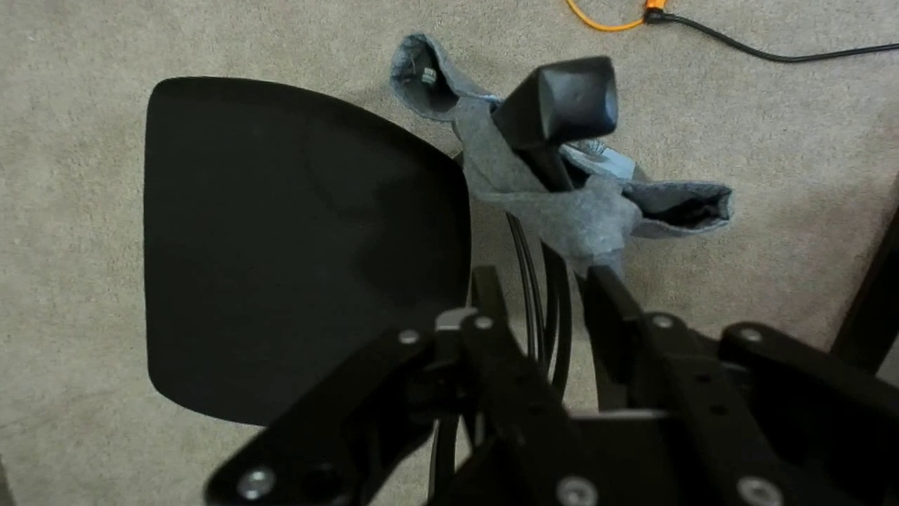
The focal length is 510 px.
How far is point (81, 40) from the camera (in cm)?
114.0
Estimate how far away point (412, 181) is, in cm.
62.3
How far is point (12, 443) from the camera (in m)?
1.411
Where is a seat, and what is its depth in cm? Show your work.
Pixel: (295, 260)
Edge pixels: (144, 251), (470, 251)
Span in pixels = 470 - 144 = 326 px
Physical span ≈ 42.3 cm
Distance = focal length × physical span / span in pixels = 510 × 42.3 / 326 = 66.2 cm
